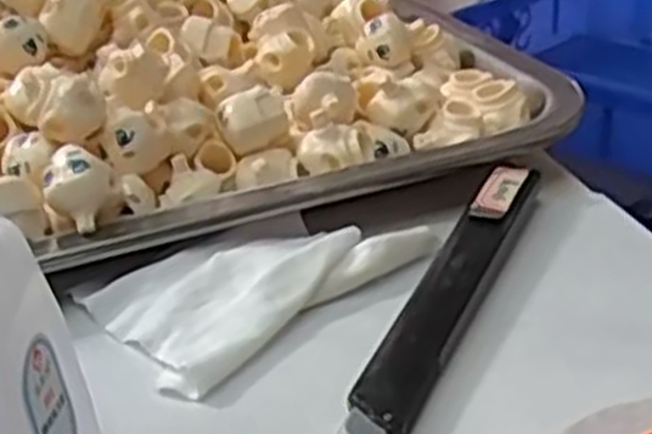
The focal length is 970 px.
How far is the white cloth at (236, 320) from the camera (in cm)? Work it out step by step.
Opposite edges: (152, 362), (427, 225)
Real span ≈ 8.5 cm
Span in the image = sqrt((427 - 152)^2 + (362 - 225)^2) = 307 px
Distance from the camera = focal length * real span / span in the image = 970 * 8.5 / 307 = 26.9 cm
